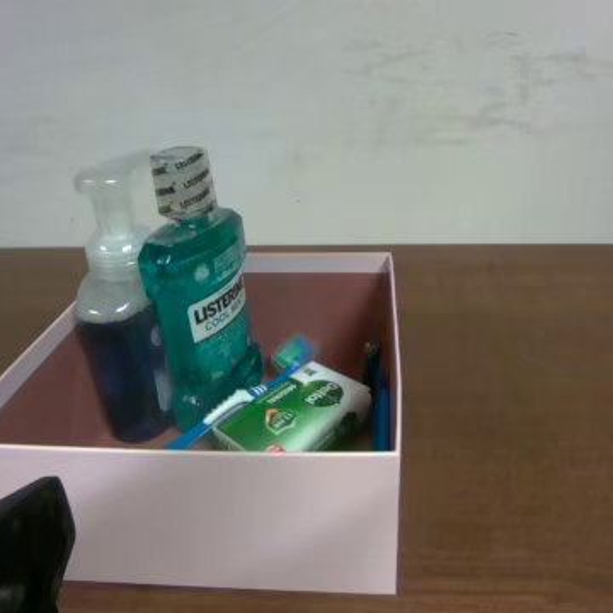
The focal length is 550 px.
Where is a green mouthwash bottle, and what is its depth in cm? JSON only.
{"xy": [200, 297], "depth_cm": 31.3}
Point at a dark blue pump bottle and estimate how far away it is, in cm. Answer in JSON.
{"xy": [116, 343], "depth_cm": 31.7}
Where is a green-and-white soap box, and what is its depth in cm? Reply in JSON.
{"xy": [293, 409], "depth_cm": 33.7}
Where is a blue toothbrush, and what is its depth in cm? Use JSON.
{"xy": [242, 395], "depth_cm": 35.1}
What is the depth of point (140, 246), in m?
0.311
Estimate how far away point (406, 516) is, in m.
0.300
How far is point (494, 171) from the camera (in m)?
0.580
